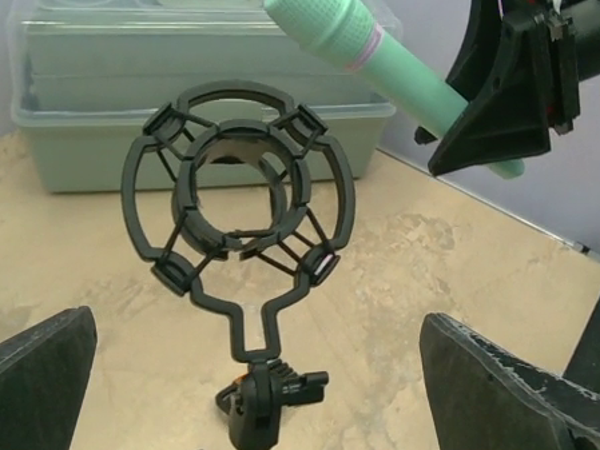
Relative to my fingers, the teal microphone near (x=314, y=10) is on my right.
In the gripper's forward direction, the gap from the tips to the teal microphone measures 228 millimeters.
